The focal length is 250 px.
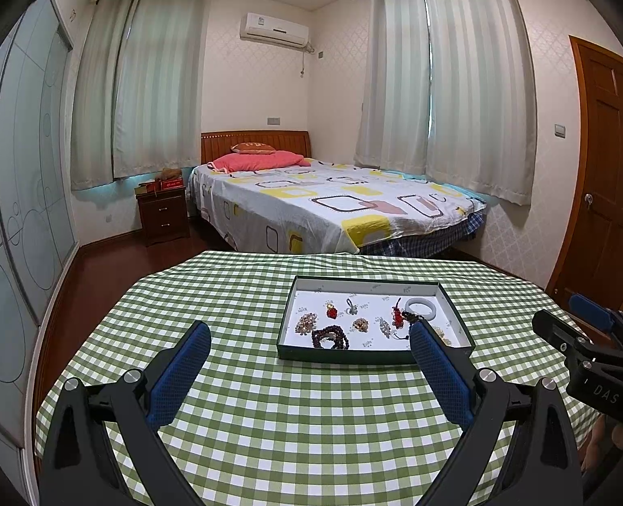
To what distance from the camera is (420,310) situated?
48.1cm

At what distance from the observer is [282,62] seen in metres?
2.35

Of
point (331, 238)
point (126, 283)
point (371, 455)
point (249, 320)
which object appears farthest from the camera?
point (126, 283)

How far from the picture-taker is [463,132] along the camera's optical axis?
1440 mm

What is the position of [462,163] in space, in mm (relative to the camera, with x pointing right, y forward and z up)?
(1118, 1532, 663)

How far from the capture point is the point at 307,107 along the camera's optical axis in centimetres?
281.4

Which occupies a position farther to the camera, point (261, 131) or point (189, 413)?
point (261, 131)

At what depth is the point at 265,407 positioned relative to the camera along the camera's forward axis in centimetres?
28.5

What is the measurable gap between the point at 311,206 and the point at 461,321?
66.8cm

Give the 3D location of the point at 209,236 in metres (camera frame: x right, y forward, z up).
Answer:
(-0.918, 2.128, 0.146)

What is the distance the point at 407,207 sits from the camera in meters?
1.10

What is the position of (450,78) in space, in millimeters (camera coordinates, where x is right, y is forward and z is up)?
(1061, 1346, 1341)

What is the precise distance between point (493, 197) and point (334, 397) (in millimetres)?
1847

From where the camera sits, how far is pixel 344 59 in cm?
215.2

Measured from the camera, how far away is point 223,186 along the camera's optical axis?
60.22 inches

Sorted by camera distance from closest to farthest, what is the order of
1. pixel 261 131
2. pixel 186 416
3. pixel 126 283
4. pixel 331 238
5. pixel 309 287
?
1. pixel 186 416
2. pixel 309 287
3. pixel 331 238
4. pixel 126 283
5. pixel 261 131

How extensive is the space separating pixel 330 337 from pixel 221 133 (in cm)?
250.3

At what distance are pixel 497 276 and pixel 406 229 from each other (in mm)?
410

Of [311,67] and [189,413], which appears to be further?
[311,67]

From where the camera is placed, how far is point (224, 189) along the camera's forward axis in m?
1.51

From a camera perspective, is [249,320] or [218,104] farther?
[218,104]

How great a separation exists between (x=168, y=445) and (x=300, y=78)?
3389mm

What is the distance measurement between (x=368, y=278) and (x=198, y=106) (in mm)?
2312
